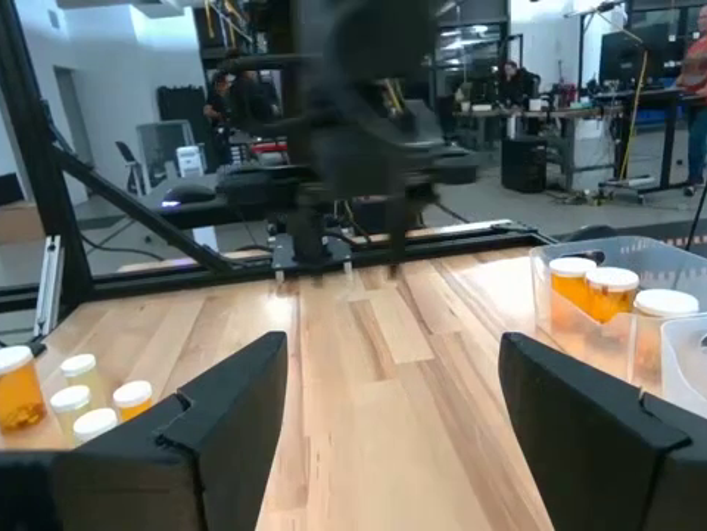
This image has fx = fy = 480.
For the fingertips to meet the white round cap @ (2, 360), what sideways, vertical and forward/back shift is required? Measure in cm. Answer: Move the gripper 32.2cm to the left, 16.5cm down and 26.0cm forward.
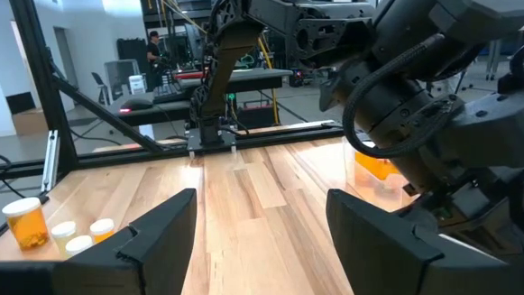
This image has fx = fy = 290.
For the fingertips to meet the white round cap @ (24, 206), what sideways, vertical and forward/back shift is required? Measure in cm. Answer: Move the gripper 31.9cm to the left, 16.6cm down and 26.2cm forward.
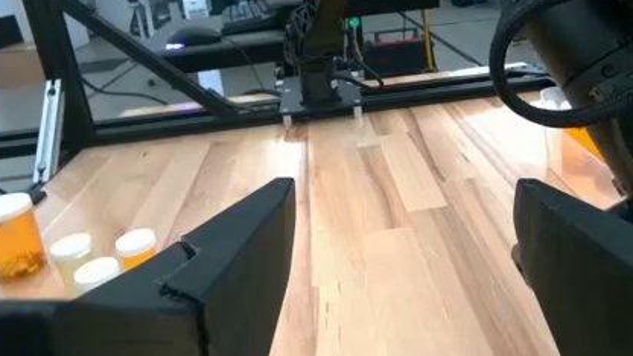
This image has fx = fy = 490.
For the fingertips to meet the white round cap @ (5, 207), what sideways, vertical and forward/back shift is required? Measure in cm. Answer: Move the gripper 31.9cm to the left, 16.6cm down and 26.1cm forward.
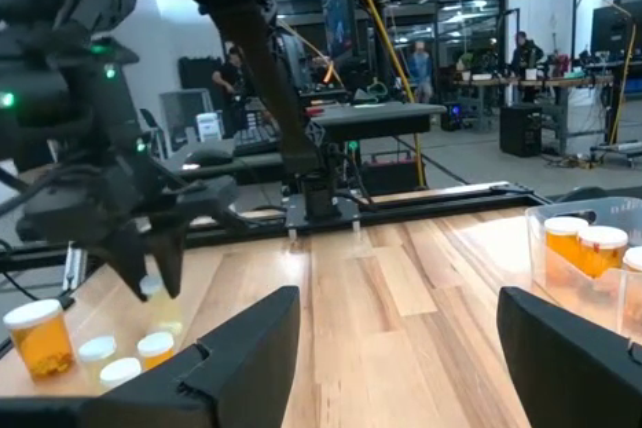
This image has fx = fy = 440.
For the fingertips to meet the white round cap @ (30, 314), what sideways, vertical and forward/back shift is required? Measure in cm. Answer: Move the gripper 32.4cm to the left, 16.6cm down and 26.0cm forward.
